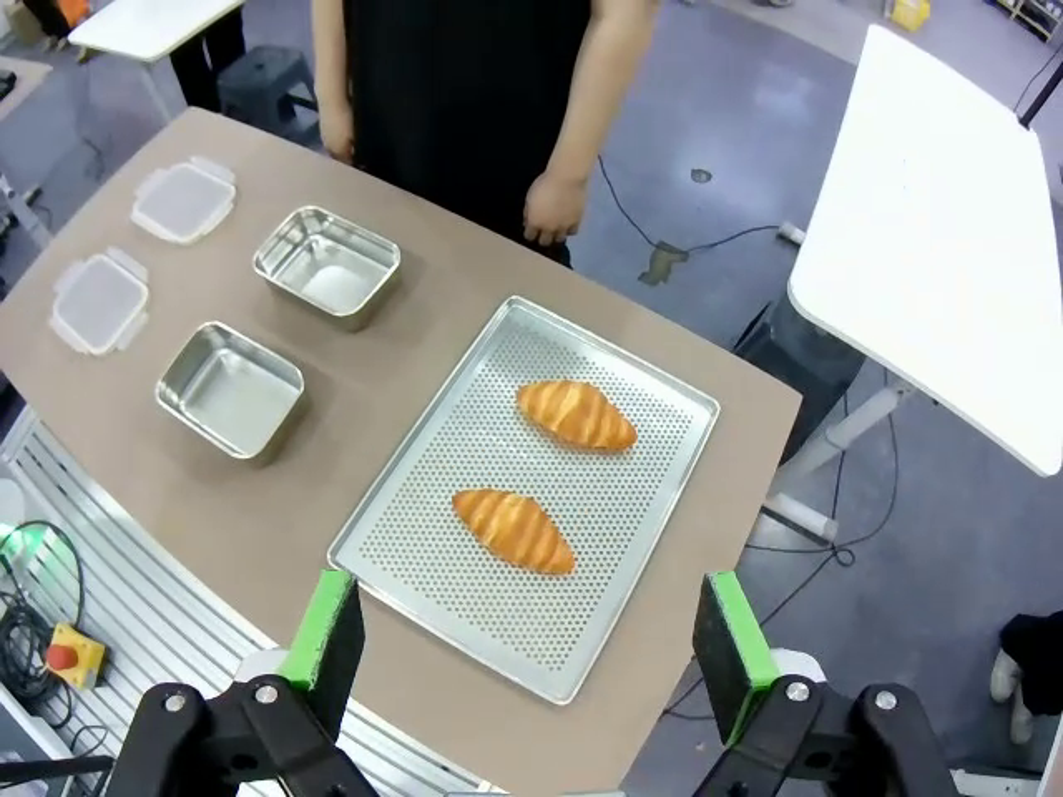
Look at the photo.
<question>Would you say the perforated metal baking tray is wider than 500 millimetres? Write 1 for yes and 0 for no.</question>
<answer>0</answer>
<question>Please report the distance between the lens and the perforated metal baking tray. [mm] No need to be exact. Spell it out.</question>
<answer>Seven hundred twenty-two millimetres.</answer>
